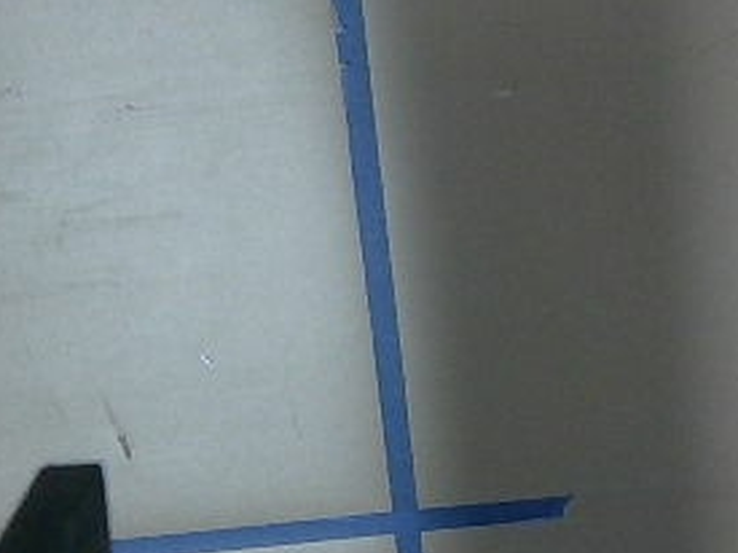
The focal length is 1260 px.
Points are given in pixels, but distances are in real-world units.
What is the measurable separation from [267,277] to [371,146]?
0.200 feet

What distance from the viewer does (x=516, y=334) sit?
0.46 meters

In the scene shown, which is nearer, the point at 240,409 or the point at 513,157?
the point at 513,157

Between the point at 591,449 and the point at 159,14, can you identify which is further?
the point at 591,449

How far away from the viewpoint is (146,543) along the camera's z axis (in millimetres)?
489

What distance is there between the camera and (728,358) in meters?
0.46

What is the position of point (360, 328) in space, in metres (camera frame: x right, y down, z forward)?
(-0.003, 0.019, 0.454)

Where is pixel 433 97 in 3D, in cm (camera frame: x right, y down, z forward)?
(2.2, -6.0, 42.1)

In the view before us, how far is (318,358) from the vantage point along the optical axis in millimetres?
459

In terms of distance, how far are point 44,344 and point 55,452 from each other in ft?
0.14

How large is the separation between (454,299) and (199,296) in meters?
0.09

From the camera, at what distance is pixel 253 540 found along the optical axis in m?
0.49

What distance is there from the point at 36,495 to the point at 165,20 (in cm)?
29.8

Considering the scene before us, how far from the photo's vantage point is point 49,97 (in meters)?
0.42

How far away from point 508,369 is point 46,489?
0.33 meters

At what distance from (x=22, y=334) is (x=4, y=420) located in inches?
1.42

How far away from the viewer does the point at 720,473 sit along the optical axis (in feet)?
1.56

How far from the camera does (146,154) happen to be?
43.0cm

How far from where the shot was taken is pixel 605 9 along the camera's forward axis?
0.41 metres

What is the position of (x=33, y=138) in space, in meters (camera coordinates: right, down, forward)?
(-0.114, -0.047, 0.428)
